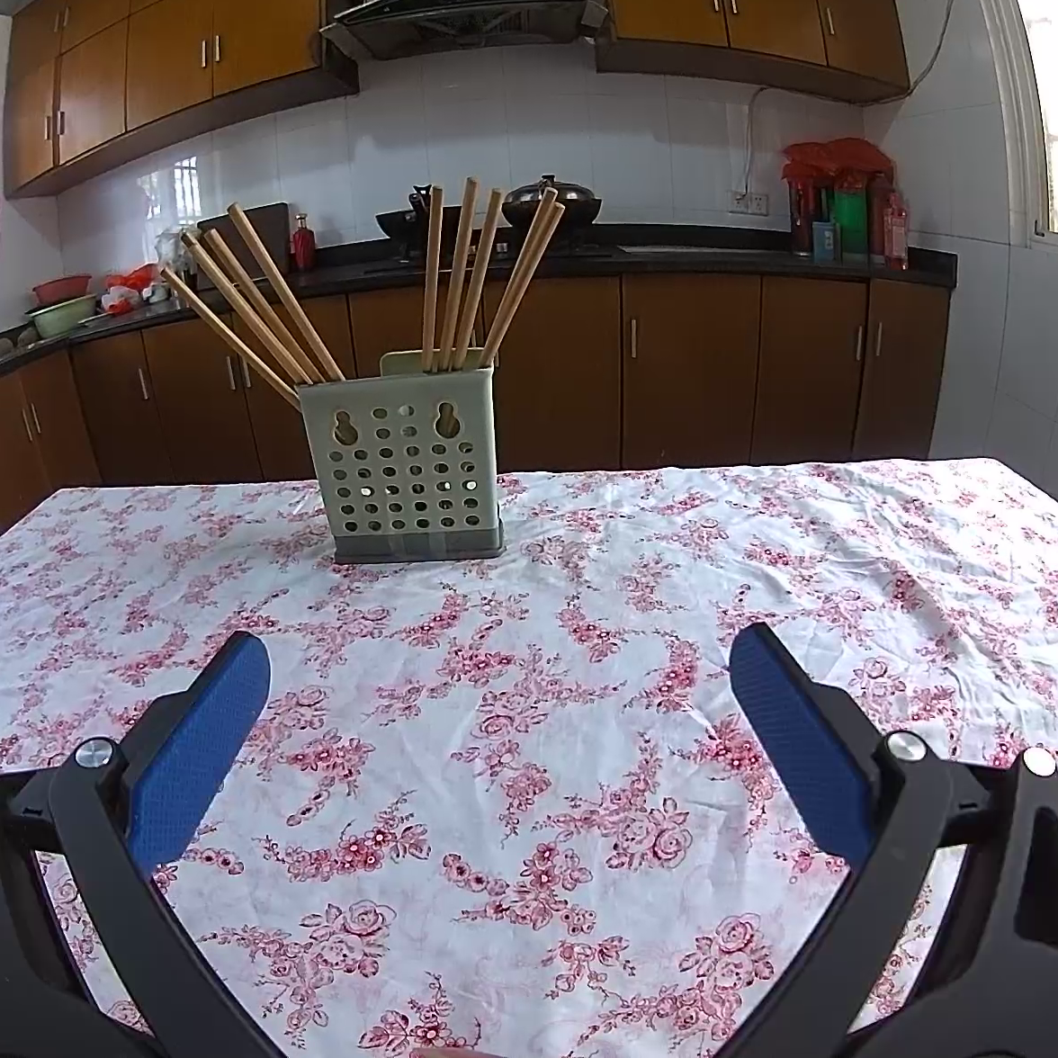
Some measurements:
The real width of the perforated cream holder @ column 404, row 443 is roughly 5 inches.
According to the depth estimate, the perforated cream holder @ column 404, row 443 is 14 inches from the camera.
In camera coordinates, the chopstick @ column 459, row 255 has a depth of 11 inches.
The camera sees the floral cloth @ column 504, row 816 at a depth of 8 inches.
